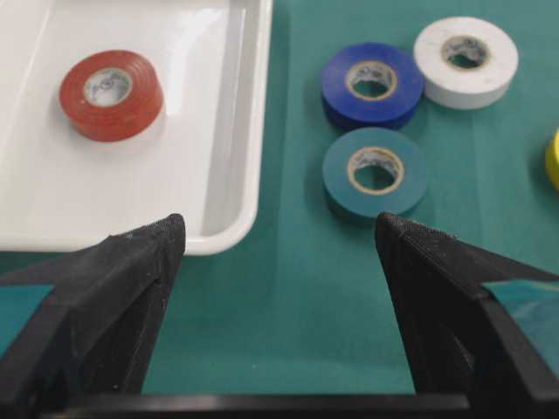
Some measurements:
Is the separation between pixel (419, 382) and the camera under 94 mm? Nope.
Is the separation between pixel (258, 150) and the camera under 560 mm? Yep.
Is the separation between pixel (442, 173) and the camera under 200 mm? Nope.
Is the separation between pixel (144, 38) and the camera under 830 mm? Yep.
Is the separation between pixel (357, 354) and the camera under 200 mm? Nope.
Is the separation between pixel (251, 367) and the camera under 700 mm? Yep.
